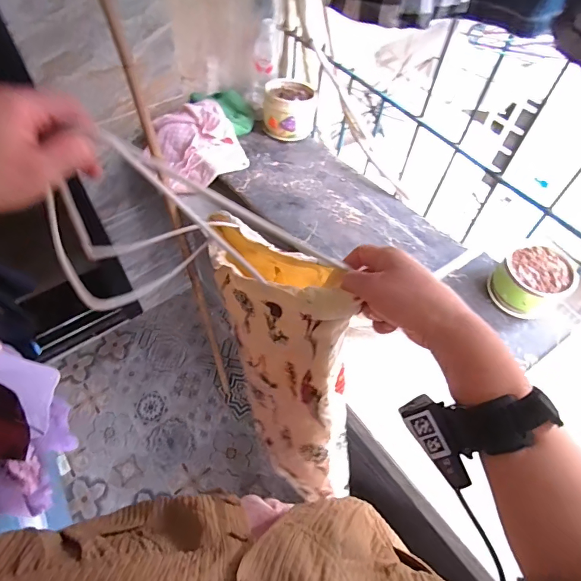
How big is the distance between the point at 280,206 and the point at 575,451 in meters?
0.739

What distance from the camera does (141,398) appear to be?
1466 mm

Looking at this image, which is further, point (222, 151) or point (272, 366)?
point (222, 151)

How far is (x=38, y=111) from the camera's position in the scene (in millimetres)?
287

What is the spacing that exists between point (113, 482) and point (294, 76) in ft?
4.440

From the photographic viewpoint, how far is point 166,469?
135.5cm

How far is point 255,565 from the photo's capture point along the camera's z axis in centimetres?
26.7

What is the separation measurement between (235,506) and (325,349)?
17.8 cm

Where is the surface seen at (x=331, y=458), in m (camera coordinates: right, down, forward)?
(0.048, 0.199, 0.491)

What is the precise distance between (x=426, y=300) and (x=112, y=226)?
116.4 cm

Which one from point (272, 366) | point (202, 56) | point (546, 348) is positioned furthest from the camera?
point (202, 56)

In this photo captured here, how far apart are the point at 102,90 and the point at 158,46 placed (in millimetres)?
171

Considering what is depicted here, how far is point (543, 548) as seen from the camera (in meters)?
0.283

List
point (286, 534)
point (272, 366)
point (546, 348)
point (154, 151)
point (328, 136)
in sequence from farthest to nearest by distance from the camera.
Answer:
1. point (328, 136)
2. point (154, 151)
3. point (546, 348)
4. point (272, 366)
5. point (286, 534)

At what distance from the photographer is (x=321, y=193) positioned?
1003 millimetres

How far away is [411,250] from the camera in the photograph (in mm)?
906

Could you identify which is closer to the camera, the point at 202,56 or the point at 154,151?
the point at 154,151

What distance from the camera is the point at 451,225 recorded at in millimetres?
968

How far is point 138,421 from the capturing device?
142.6 centimetres

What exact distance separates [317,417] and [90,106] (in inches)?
36.04

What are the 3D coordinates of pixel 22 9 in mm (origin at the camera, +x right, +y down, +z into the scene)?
(-499, -523, 774)

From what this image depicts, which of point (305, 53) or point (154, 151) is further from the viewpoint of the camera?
point (305, 53)

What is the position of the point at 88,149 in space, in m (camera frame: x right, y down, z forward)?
(-0.151, -0.105, 0.310)
